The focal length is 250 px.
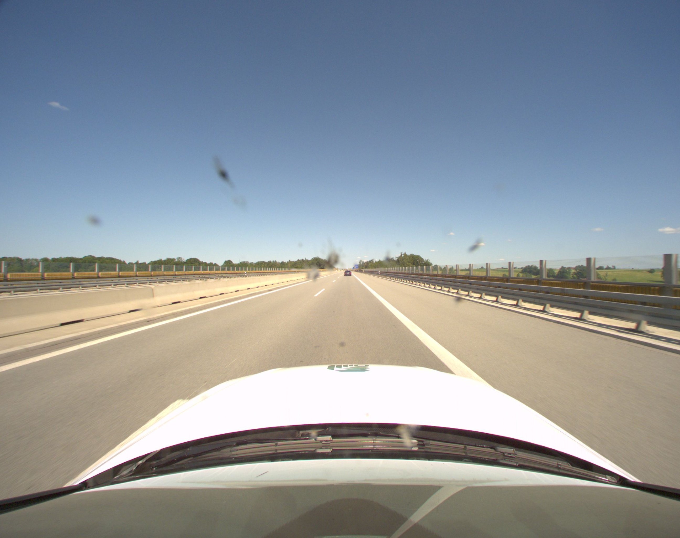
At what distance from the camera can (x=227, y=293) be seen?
51.0 ft

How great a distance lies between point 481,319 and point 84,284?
29.5m

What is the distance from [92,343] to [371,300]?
9.74 m

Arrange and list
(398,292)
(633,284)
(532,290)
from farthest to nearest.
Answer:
(398,292) → (532,290) → (633,284)

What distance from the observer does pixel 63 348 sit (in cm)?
539

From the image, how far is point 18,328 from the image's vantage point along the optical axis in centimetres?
575

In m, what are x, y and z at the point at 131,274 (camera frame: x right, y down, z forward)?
(-21.90, 0.68, 26.16)

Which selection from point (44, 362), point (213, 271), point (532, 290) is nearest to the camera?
point (44, 362)

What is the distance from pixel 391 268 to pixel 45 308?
4279cm

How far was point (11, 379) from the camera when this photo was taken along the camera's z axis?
3.91 m

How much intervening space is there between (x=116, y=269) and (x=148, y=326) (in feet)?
77.3

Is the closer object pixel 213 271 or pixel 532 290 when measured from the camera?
pixel 532 290

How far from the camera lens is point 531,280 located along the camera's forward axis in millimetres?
10688

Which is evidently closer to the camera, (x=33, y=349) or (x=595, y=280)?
(x=33, y=349)

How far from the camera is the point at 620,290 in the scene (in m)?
7.21

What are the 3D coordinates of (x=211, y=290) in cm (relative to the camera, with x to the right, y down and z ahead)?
(-735, 123, 1404)

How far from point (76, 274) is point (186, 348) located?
2472 cm

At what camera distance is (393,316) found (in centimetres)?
814

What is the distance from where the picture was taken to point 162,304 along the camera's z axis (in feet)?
33.1

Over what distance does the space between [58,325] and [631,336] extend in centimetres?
1321

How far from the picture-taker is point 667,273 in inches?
245

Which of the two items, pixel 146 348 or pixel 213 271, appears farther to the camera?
pixel 213 271

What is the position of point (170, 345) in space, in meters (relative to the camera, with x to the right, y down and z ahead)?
(-3.73, 1.64, 5.43)
